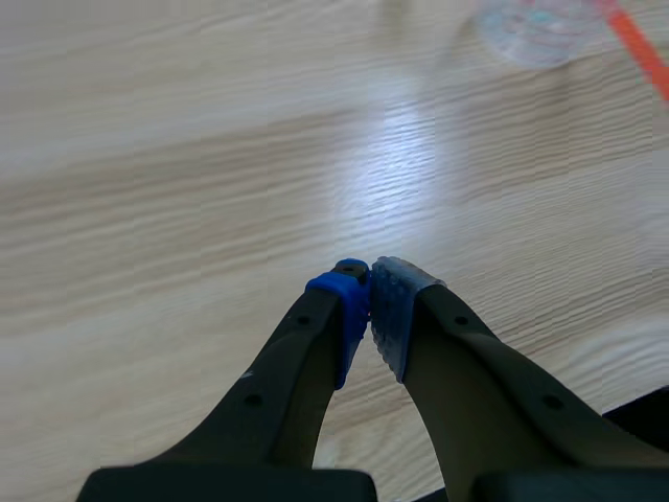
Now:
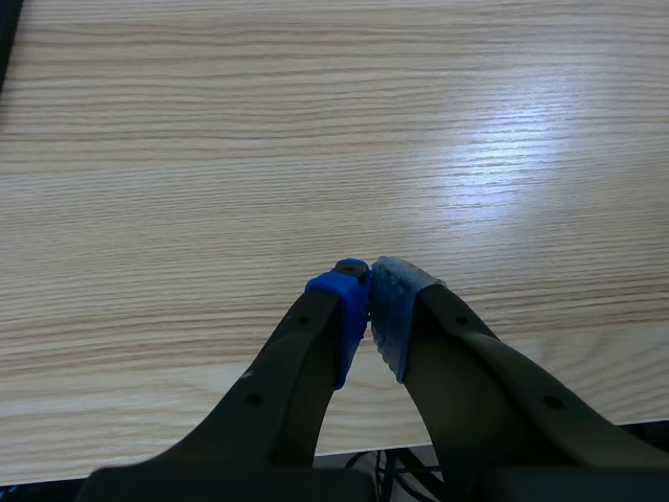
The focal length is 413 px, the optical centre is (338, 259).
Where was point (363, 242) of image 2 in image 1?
[158, 403]
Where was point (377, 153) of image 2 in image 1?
[160, 310]
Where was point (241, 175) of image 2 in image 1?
[25, 368]
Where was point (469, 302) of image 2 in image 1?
hidden
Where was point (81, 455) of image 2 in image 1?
out of view
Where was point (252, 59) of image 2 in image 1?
[21, 242]
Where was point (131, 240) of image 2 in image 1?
out of view
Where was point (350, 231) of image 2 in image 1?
[144, 396]
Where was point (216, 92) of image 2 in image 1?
out of view
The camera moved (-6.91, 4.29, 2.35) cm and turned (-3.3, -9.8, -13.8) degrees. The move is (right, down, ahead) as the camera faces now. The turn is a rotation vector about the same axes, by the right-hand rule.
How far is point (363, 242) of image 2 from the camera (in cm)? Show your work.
Match in image 1: (158, 403)
Lens distortion: small
Corrected for the turn = (158, 403) rotated by (3.3, 9.8, 13.8) degrees = (215, 334)
Shift in x = 215 − 363 = -148 px
Pixels from centre = 215 − 338 = -123 px
Depth = (focal length × move right − pixels from centre × move ahead) / shift = (413 × (-6.91) − (-123) × 2.35) / (-148) = (-2853.83 − (-289.05)) / (-148) = -2564.78 / (-148) = 17.3 cm
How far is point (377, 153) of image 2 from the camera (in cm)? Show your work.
Match in image 1: (160, 310)
Lens distortion: small
Corrected for the turn = (160, 310) rotated by (3.3, 9.8, 13.8) degrees = (235, 251)
Shift in x = 235 − 377 = -142 px
Pixels from centre = 235 − 338 = -103 px
Depth = (focal length × move right − pixels from centre × move ahead) / shift = (413 × (-6.91) − (-103) × 2.35) / (-142) = (-2853.83 − (-242.05)) / (-142) = -2611.78 / (-142) = 18.4 cm
